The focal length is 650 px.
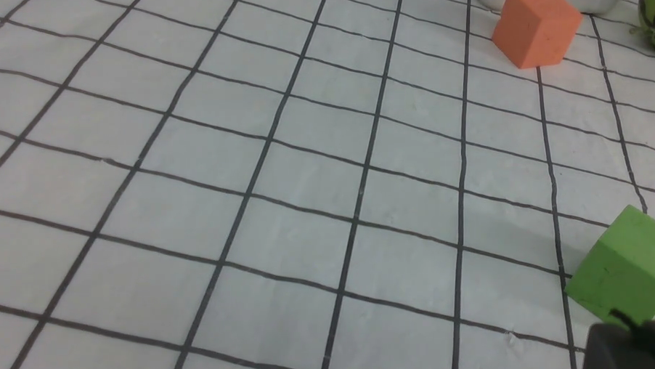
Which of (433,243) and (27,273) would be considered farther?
(433,243)

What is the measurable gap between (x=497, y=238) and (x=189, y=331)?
148mm

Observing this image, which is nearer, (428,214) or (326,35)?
(428,214)

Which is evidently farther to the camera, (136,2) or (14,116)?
(136,2)

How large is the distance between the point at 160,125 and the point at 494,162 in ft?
0.567

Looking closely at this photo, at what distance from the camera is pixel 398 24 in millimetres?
441

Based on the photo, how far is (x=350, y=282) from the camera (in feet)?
0.882

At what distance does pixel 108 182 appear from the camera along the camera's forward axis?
0.940 feet

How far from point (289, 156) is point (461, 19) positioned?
0.688ft

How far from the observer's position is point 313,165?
320 mm

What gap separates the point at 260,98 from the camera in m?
0.352

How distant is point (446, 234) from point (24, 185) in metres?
0.180

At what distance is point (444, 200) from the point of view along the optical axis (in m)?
0.318

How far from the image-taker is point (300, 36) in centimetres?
40.6

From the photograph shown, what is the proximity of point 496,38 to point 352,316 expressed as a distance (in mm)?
264

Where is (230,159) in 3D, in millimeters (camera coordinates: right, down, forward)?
(-45, -12, 312)

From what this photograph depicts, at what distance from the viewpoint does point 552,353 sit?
259 millimetres

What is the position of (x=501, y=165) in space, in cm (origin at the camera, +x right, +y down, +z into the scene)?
(9.4, -1.0, 34.8)

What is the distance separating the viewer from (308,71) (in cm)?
38.0

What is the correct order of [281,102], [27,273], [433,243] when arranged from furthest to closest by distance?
[281,102]
[433,243]
[27,273]

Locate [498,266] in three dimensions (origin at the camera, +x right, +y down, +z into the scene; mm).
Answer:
(77, 37, 292)

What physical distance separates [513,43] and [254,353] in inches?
11.38

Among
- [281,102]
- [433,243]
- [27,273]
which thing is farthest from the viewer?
[281,102]
